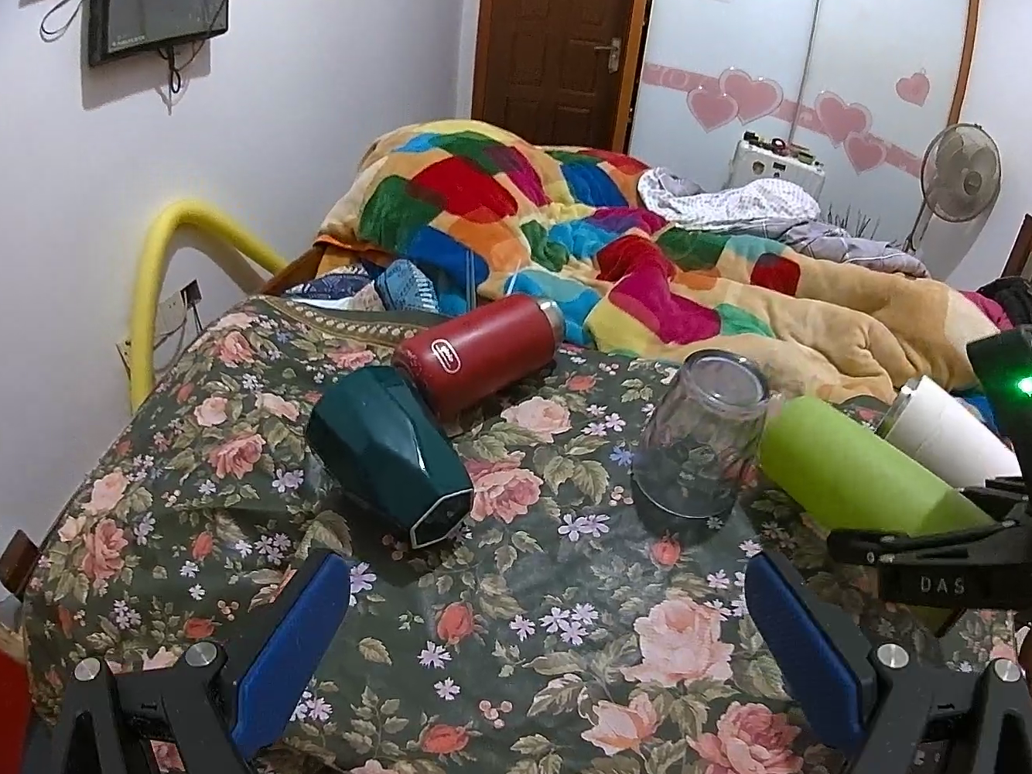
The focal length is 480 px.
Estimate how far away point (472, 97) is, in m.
2.255
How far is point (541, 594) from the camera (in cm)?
23.7
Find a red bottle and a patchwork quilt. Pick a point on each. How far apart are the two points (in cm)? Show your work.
Red bottle: pixel (497, 344), depth ~ 30.9 cm
Patchwork quilt: pixel (488, 208), depth ~ 66.1 cm
Offset across the image ~ 27.2 cm
Depth offset = 66.1 - 30.9 = 35.2 cm
Straight-line distance = sqrt(offset across the image**2 + depth offset**2) = sqrt(27.2**2 + 35.2**2) = 44.5 cm
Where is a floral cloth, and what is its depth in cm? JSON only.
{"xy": [556, 700], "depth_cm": 19.6}
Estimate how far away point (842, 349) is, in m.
0.578
